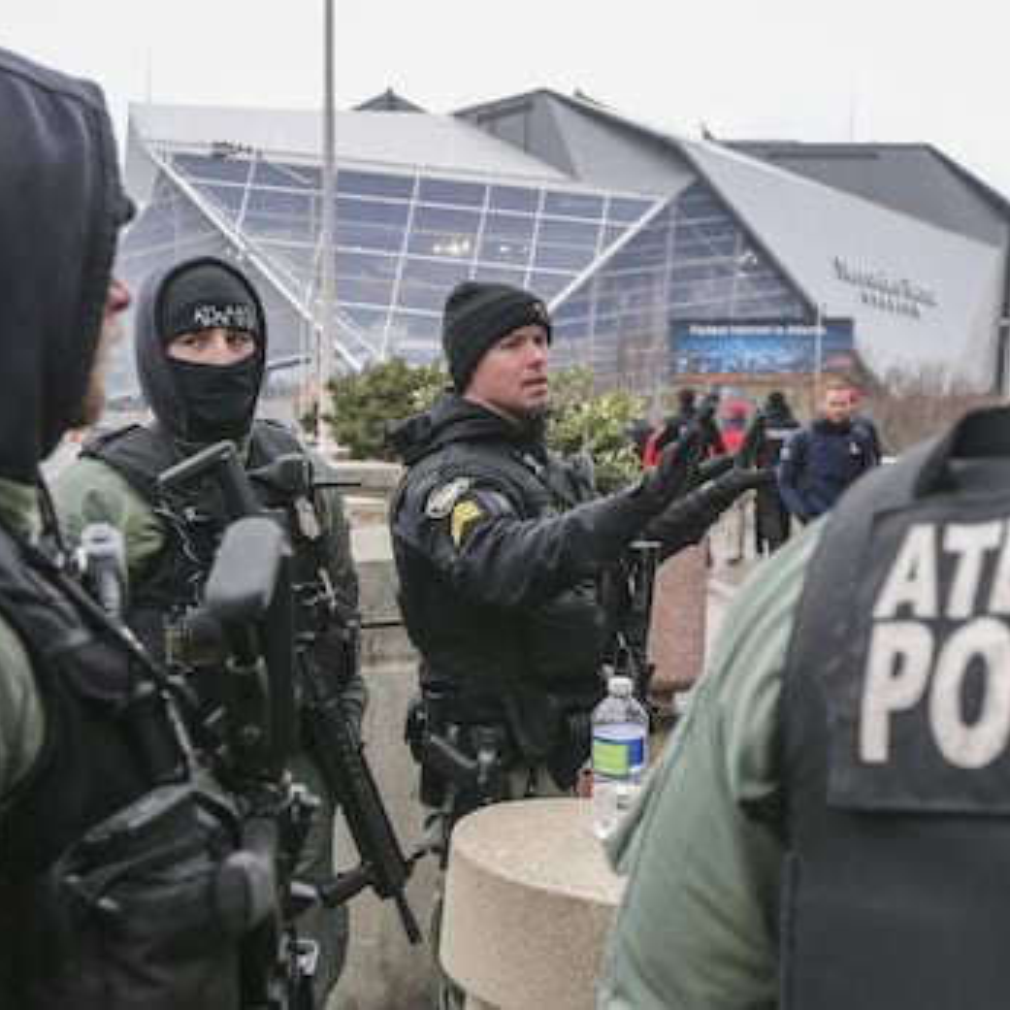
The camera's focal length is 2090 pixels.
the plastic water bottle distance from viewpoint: 2.43 metres
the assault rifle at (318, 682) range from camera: 2.52 metres
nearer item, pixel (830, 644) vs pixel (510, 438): Pixel (830, 644)
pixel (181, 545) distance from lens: 2.56 metres
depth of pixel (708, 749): 1.51 metres
